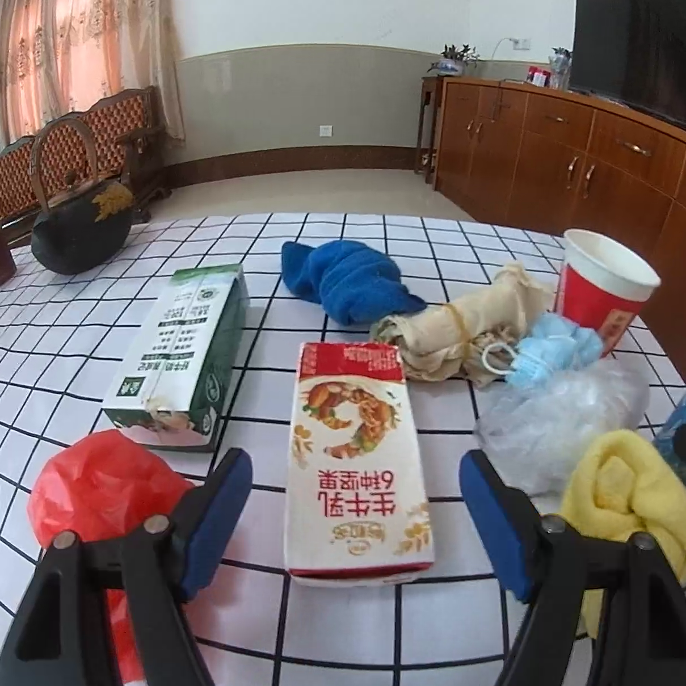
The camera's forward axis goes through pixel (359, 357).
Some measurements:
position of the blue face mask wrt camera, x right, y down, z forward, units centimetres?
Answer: 11.2, -0.9, 16.7
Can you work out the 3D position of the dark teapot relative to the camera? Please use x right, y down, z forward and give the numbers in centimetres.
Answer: -29.2, -14.0, 26.8
